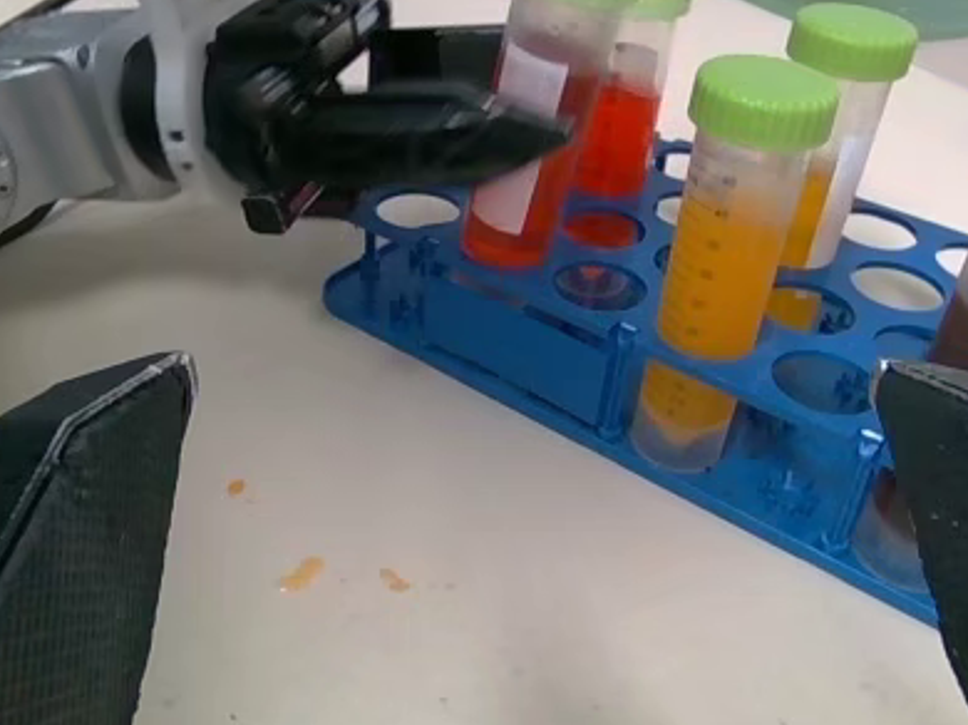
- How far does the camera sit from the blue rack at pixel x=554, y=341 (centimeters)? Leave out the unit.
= 28.4
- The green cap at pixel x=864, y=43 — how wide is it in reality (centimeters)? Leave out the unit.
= 3.2
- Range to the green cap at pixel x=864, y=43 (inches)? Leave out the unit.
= 10.3
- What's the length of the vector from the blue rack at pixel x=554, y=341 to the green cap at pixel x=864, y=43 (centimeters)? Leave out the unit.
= 11.5
